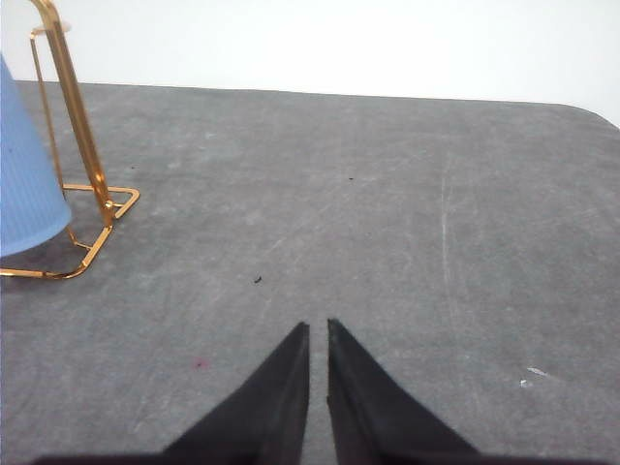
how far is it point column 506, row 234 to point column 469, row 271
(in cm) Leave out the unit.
6.7

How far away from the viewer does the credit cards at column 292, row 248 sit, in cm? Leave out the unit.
no credit cards visible

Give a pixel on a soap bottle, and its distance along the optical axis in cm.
soap bottle not visible

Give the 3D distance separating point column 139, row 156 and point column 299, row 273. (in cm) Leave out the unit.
25.6

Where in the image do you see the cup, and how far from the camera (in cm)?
column 22, row 193, 25.5 cm

